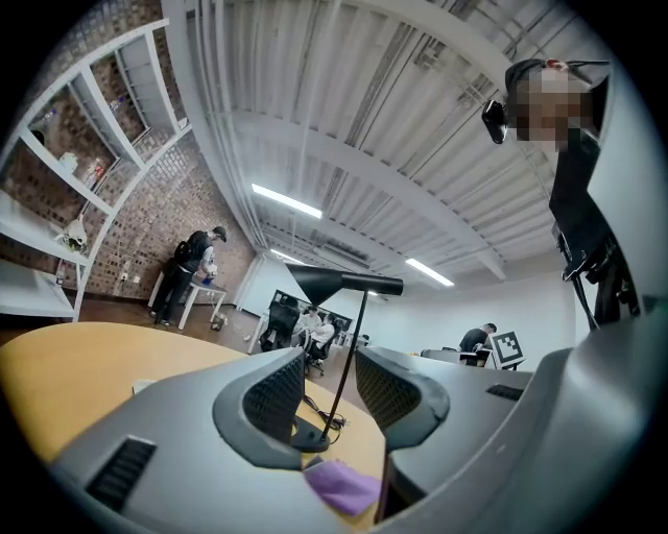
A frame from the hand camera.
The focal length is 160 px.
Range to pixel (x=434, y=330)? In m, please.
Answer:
Depth: 3.23 metres.
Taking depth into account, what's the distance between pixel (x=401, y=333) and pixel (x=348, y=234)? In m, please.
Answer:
About 3.19 metres.
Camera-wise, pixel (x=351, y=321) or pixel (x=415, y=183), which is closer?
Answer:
Pixel (x=415, y=183) sits closer.
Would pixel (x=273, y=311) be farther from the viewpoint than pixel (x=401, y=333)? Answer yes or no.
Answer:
no
